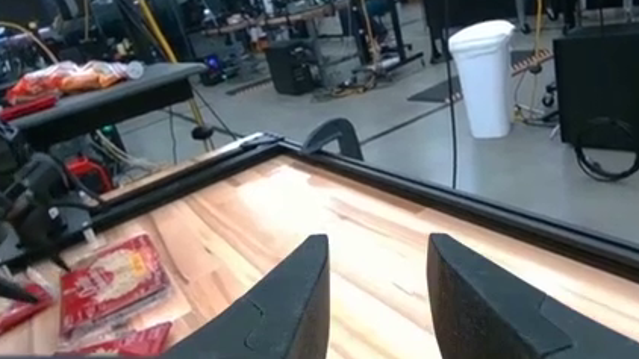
Estimate the distance from the camera to the spot at pixel (444, 164). A rough figure will do. Answer: 2.6 m
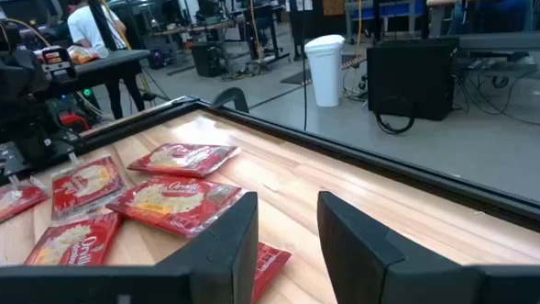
Estimate the distance from the camera to the spot at pixel (408, 75). A rough figure will do. Answer: 2.3 m
